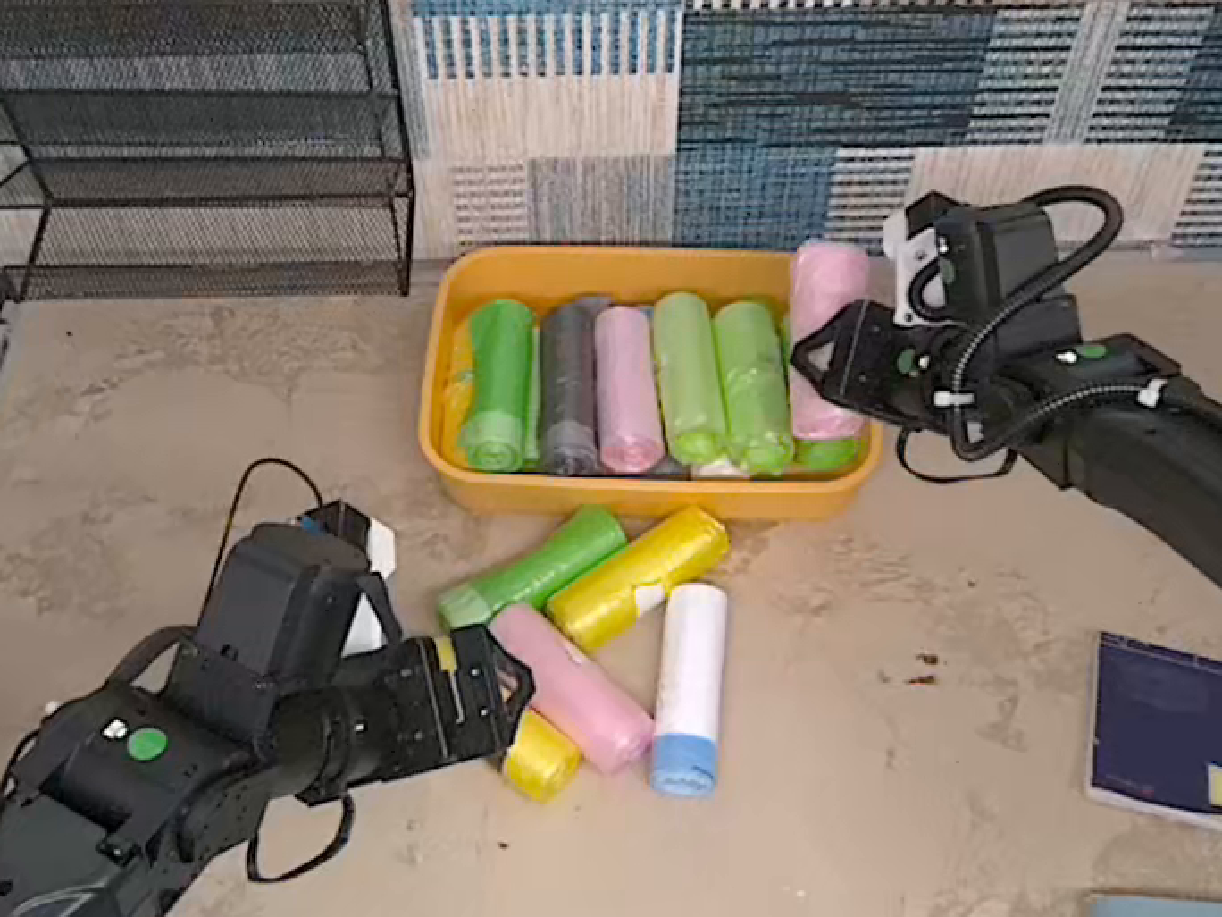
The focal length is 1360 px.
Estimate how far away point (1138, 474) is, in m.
0.644
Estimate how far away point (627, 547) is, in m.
1.005
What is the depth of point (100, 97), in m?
1.105
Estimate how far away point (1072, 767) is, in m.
0.928
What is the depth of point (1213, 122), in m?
1.160
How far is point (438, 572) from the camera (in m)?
1.040
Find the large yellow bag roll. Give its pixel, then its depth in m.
(456, 342), 1.113 m
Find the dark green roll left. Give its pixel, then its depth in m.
(502, 331), 1.087 m
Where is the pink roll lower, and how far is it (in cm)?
(629, 408), 103.7 cm
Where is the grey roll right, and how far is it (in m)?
(570, 328), 1.079 m
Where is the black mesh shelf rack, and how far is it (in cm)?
(131, 90), 111.6 cm
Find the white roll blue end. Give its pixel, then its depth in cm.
(685, 767), 89.6 cm
